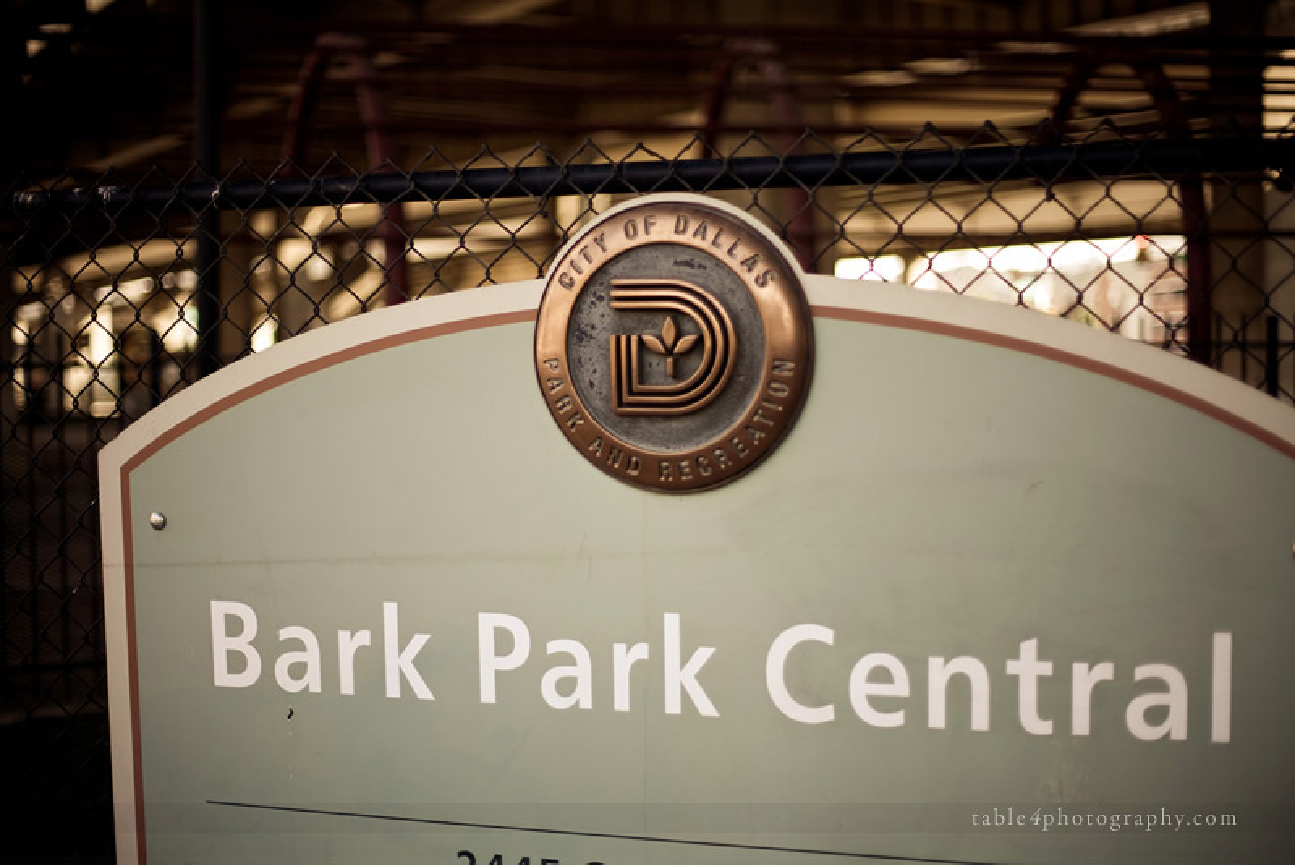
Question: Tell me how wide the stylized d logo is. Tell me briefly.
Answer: In reality, the stylized d logo is 0.124 meters wide.

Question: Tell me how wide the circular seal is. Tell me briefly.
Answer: In reality, the circular seal is 0.272 meters wide.

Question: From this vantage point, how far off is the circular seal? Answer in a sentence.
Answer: In this image, the depth of the circular seal is roughly 1.170 meters.

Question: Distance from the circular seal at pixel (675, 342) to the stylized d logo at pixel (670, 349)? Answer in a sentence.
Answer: The straight-line distance between the stylized d logo at pixel (670, 349) and the circular seal at pixel (675, 342) is 0.008 meters.

